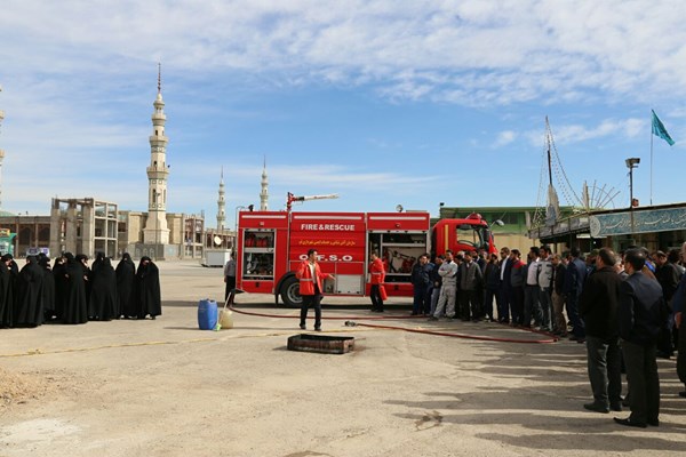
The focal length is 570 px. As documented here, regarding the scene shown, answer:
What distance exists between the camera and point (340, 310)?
17.8 m

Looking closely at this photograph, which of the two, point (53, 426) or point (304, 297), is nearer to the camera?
point (53, 426)

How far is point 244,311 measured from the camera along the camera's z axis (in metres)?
16.9

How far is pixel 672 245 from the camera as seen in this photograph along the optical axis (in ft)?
70.1

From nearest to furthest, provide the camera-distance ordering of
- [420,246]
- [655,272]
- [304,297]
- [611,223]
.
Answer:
[655,272] < [304,297] < [420,246] < [611,223]

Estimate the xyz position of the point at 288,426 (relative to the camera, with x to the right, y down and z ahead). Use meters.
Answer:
(-0.54, 1.99, 5.71)

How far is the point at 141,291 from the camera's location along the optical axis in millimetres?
14812

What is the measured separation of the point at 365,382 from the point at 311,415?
1.74 m

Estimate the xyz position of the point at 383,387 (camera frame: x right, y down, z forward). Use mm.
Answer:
(528, 2074, 7418)

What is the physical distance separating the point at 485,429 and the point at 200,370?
4437 millimetres

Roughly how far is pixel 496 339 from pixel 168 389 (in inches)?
266

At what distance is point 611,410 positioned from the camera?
6.45 m

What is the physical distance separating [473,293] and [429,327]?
1822 mm

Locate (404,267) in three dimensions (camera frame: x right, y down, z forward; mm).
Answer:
(1905, 1229, 17766)

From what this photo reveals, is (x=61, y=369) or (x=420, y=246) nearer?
(x=61, y=369)

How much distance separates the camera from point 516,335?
12484mm

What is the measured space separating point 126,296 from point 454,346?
8.72 meters

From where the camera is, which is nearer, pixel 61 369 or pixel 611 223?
pixel 61 369

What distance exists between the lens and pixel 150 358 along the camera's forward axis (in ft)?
30.7

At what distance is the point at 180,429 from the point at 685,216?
17.1m

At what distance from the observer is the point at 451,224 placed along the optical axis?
17.9 m

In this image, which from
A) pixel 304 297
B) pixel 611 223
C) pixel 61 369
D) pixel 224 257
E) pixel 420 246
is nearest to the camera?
pixel 61 369

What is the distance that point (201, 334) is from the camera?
477 inches
